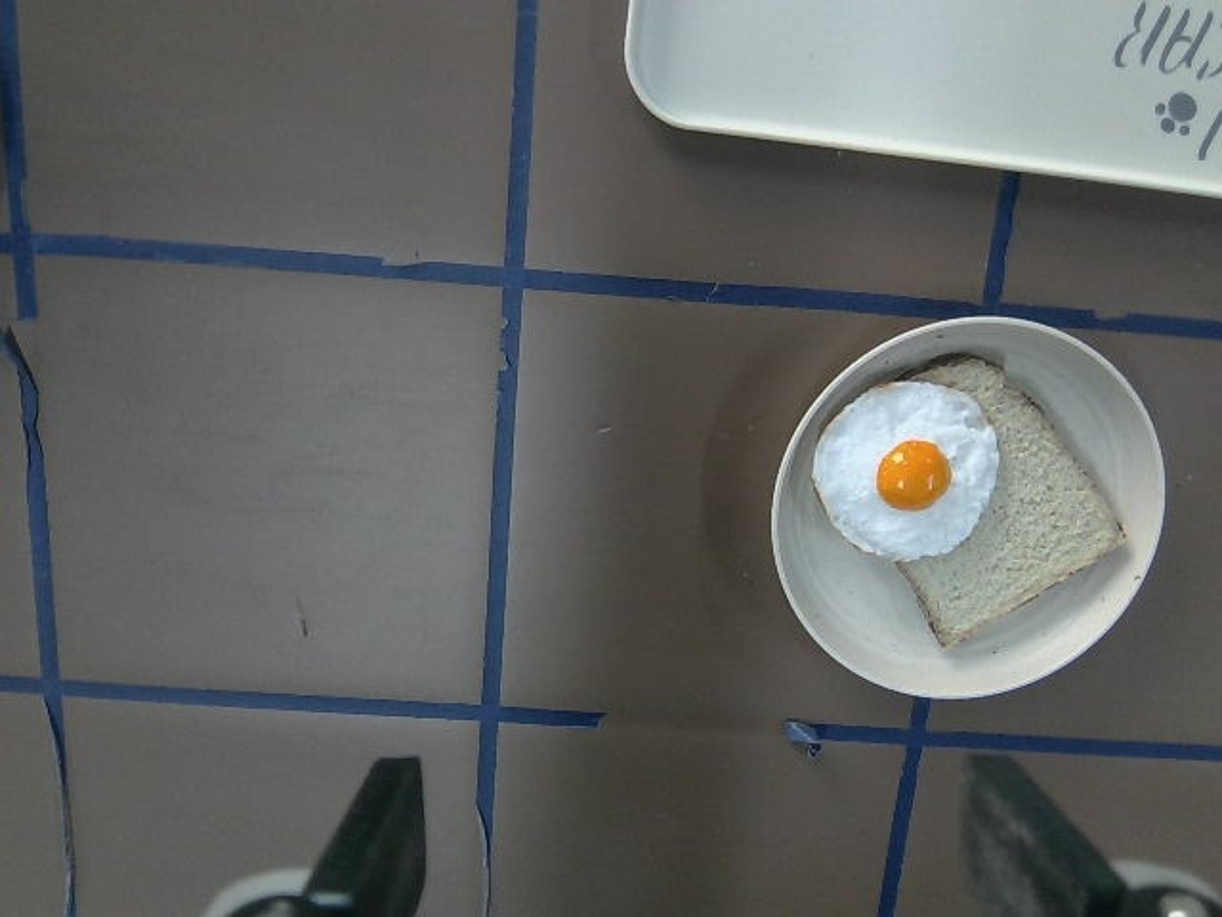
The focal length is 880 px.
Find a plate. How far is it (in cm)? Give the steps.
Location: (854, 602)
Edges: (772, 508), (1163, 508)
Apparent size = 1163 - 772 = 391 px
True size ≈ 20.0 cm
Distance from the camera = focal length · true size / apparent size = 880 · 20.0 / 391 = 45.0 cm
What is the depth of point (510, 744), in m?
0.500
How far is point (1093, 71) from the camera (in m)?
0.424
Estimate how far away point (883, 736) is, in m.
0.503
